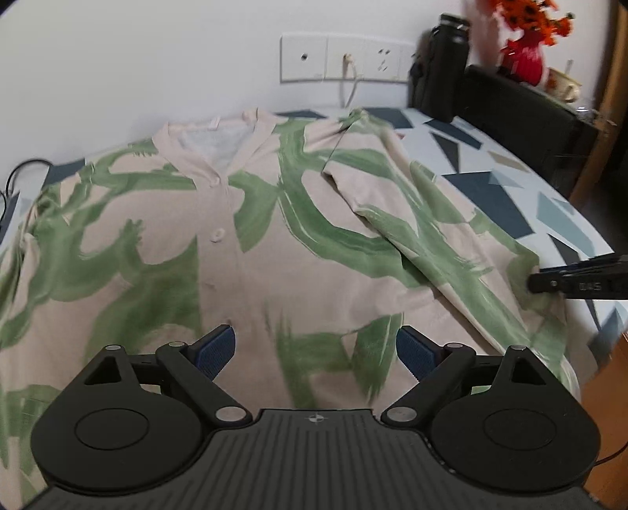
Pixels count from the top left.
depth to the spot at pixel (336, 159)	33.8cm
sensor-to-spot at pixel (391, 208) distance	30.4cm
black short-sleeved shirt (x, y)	Not in this picture
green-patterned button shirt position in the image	(220, 251)
